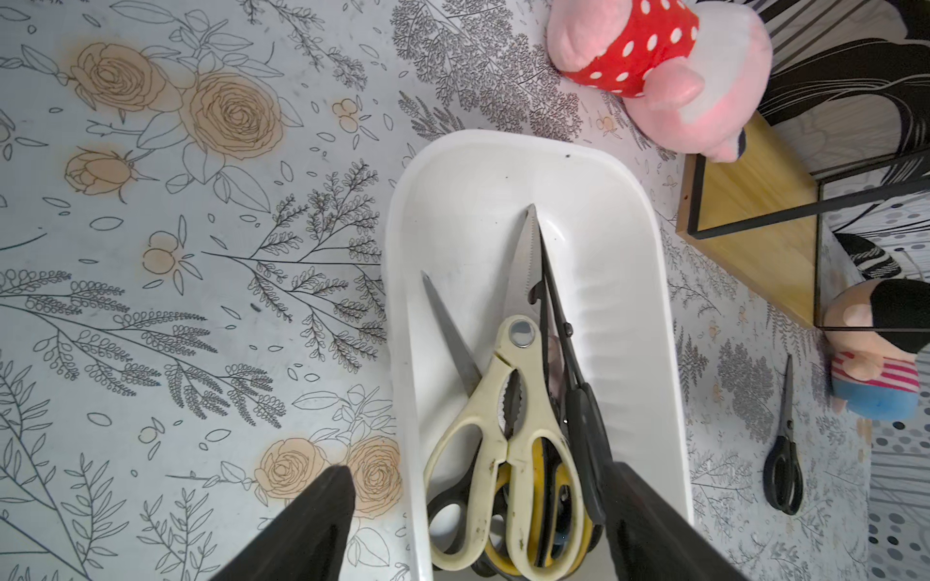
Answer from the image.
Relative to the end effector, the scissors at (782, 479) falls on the right.
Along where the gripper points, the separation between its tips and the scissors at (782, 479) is 164mm.
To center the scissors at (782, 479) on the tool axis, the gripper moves 333mm right and 236mm down.
